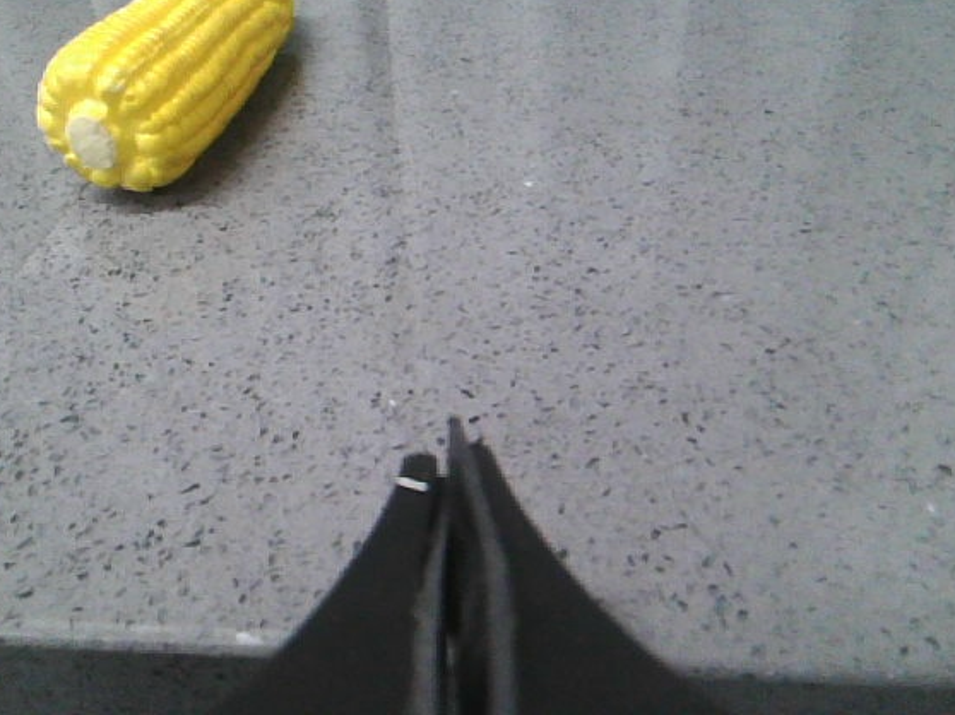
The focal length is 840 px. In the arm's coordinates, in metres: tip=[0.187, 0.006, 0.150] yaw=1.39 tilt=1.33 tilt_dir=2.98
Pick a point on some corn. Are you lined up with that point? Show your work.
Corn: at (166, 69)
Where the gripper would land if it went straight down: (475, 690)
Offset right in the image ≈ -0.086 m
Offset up in the image ≈ 0.176 m
Image right, in the arm's axes = (cos(yaw), sin(yaw)) = (cos(1.39), sin(1.39)) = (0.180, 0.984)
Image up, in the arm's axes = (-sin(yaw), cos(yaw)) = (-0.984, 0.180)
Move = offset right × image right + offset up × image up = -0.086 × (0.180, 0.984) + 0.176 × (-0.984, 0.180) = (-0.189, -0.053) m
Goal = tip + move = (0.187, 0.006) + (-0.189, -0.053) = (-0.002, -0.047) m
Distance to move = √((-0.189)² + (-0.053)²) = 0.196 m
Lined up (within 0.02 m)? 0.196 ≥ 0.02, so no
